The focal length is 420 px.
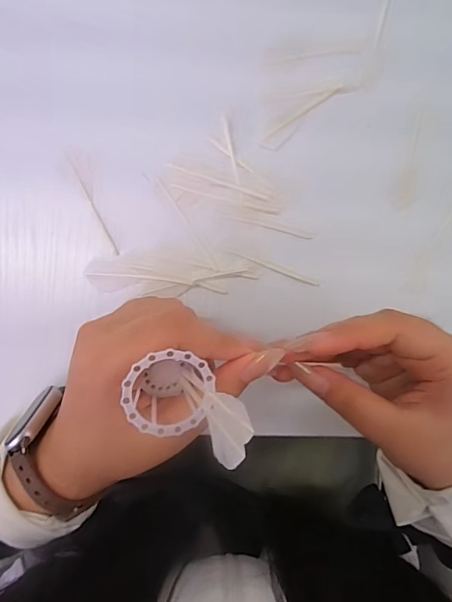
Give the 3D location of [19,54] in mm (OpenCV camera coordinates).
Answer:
(-268, -317, 590)

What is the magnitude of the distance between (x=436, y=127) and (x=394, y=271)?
0.100 meters

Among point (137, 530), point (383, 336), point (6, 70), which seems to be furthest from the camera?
point (6, 70)

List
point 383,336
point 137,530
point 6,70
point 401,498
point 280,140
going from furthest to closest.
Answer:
point 6,70
point 137,530
point 280,140
point 401,498
point 383,336

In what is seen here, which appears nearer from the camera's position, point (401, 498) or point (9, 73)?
point (401, 498)

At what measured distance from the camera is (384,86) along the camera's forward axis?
0.957 feet

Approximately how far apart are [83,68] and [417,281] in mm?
547

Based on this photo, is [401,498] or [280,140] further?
[280,140]

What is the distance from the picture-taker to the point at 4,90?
0.611 m

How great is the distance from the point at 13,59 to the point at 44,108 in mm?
66

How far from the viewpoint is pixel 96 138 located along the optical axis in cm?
66.9

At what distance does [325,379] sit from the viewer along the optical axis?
211 mm

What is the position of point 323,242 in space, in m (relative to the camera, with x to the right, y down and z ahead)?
(0.065, -0.037, 0.283)

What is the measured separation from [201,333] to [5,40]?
0.581 meters

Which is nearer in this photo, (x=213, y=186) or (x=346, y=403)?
(x=346, y=403)

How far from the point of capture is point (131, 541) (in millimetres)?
316

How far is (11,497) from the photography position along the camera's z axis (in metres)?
0.221

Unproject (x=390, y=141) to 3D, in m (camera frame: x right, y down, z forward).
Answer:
(0.110, -0.104, 0.290)

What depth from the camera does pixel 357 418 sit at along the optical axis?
205 mm

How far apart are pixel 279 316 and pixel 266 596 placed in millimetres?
162

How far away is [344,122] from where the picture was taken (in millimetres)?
291

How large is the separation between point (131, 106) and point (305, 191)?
458mm

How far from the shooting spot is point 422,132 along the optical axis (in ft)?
0.952
